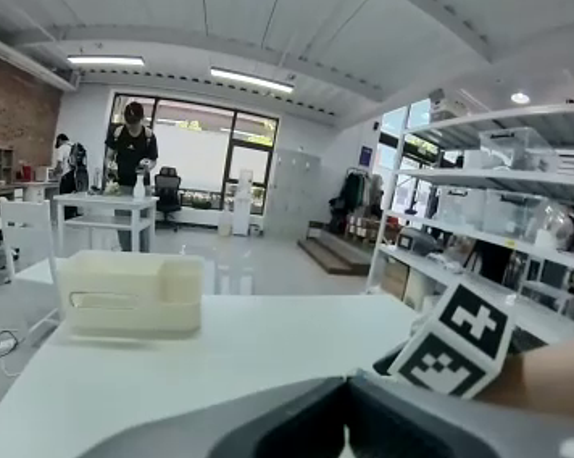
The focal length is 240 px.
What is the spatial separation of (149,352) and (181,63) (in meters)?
4.653

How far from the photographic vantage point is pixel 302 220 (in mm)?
5127

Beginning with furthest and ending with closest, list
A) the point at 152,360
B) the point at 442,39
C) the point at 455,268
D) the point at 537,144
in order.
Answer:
1. the point at 442,39
2. the point at 455,268
3. the point at 537,144
4. the point at 152,360

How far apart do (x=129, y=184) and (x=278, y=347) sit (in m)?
2.539

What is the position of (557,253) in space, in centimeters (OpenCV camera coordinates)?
(132.1, 9.0, 75.0)

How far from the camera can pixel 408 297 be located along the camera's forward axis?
195.0cm

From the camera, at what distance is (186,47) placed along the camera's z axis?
2.784m

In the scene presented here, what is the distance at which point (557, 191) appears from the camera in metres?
0.985

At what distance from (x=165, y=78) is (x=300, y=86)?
2583mm

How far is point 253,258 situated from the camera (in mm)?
3556

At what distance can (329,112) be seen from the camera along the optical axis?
16.234 ft

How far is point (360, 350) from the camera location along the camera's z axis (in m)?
0.412

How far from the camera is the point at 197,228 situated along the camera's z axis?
197.29 inches

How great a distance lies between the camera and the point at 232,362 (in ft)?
1.152

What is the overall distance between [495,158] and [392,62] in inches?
82.02

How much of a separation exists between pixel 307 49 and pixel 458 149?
7.247 ft

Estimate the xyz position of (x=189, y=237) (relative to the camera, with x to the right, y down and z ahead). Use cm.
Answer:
(-168.2, 13.4, 420.4)

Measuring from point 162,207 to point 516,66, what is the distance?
536.0cm

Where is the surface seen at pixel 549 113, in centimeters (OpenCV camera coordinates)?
(141.5, -72.3, 83.0)

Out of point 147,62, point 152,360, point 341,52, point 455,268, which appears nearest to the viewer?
point 152,360

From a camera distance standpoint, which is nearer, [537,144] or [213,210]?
[537,144]

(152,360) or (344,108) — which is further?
(344,108)

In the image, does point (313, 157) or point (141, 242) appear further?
point (313, 157)
